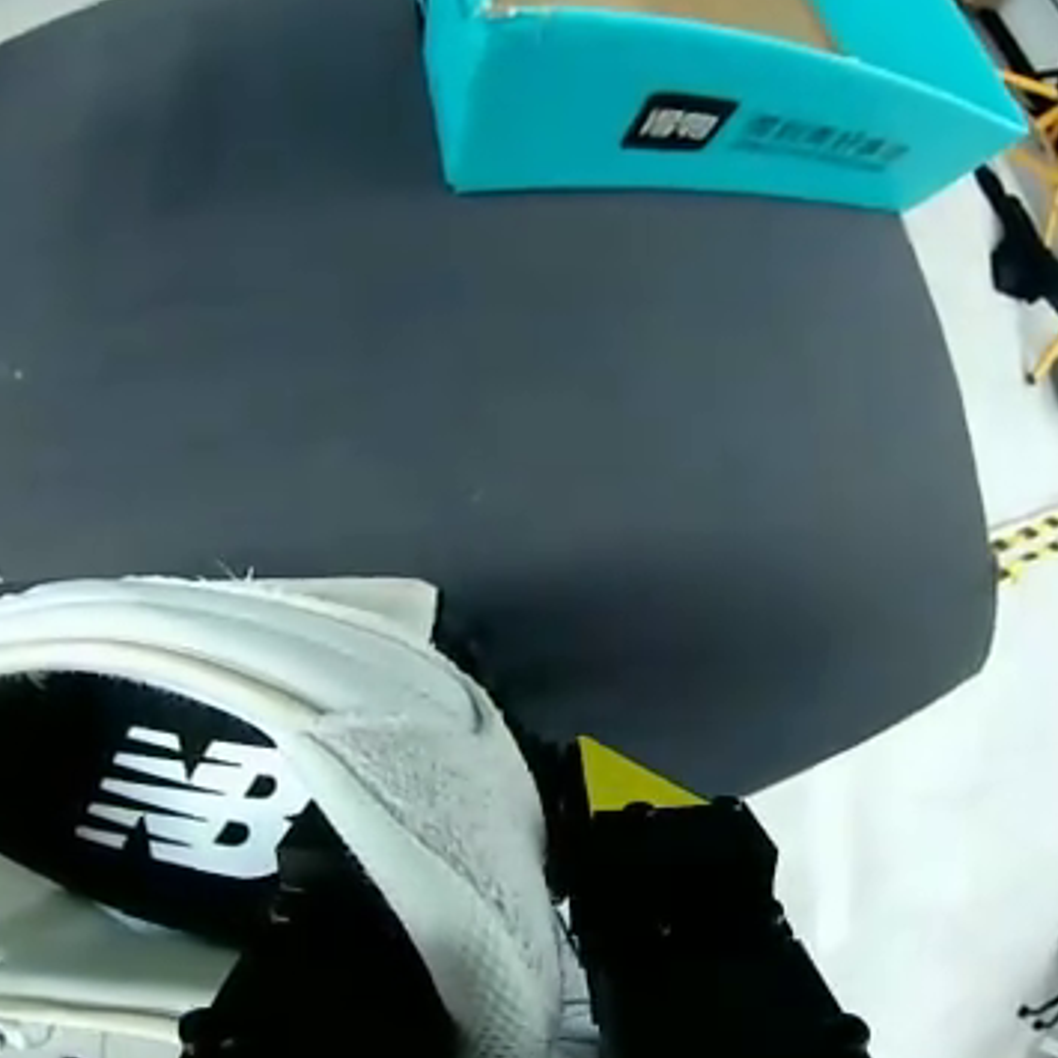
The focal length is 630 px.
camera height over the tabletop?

34 centimetres.

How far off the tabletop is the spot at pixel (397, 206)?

0 centimetres.

